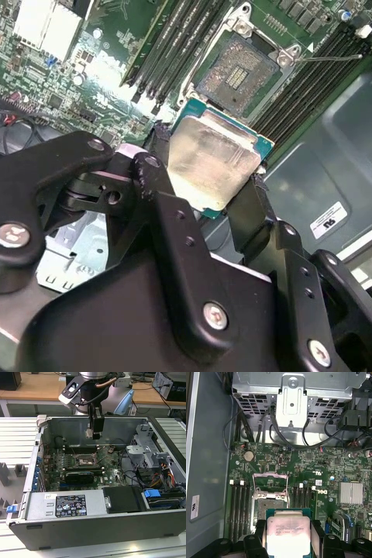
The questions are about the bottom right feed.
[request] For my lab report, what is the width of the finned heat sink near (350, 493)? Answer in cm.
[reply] 4.6 centimetres
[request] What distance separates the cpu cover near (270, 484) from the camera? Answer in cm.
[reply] 31.3 centimetres
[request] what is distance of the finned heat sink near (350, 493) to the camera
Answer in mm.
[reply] 300 millimetres
